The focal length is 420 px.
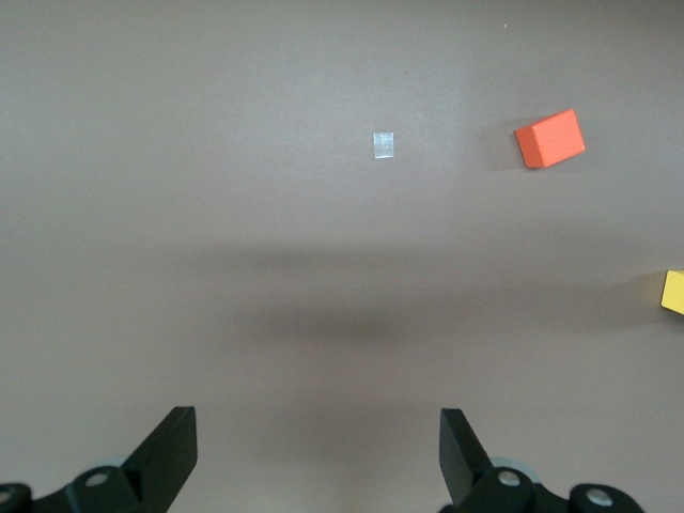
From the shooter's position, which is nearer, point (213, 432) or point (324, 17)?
point (324, 17)

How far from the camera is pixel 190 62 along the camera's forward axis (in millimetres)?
483

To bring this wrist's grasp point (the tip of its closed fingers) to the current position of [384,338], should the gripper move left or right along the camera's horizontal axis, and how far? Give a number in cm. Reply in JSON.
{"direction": "right", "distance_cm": 6.3}

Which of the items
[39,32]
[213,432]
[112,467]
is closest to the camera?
[112,467]

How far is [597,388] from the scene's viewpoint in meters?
0.58

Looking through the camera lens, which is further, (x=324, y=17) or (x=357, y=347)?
(x=357, y=347)

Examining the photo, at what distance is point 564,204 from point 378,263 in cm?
24.8

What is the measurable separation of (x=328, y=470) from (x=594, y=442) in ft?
1.27

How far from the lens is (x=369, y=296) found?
54.5 centimetres

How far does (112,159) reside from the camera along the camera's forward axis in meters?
0.50

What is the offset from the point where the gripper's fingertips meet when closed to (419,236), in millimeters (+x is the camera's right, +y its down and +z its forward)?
(105, -93, 366)

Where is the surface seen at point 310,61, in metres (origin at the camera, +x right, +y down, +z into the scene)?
(-0.041, -0.235, 0.485)

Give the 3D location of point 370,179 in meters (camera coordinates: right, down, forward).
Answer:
(0.031, -0.102, 0.514)

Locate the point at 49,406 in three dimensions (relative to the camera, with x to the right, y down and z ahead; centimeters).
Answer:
(-41.4, 20.4, 57.4)

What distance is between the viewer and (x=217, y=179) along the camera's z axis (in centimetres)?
51.2

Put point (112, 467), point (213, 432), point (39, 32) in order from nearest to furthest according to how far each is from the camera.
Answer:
point (112, 467) < point (39, 32) < point (213, 432)

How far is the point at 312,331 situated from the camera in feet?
1.82

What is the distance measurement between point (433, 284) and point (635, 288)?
10.66 inches

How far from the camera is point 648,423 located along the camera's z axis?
0.59 meters

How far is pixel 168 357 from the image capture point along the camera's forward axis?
1.838 ft

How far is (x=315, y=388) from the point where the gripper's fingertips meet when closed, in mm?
424

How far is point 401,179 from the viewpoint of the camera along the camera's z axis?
0.52 metres

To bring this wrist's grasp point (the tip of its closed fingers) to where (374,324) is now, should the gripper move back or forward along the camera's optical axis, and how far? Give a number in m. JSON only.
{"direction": "forward", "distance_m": 0.389}

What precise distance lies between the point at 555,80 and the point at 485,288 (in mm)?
265

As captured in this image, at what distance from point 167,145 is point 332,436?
0.45m

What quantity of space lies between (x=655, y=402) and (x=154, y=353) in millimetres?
704

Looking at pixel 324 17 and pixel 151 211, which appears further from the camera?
pixel 151 211
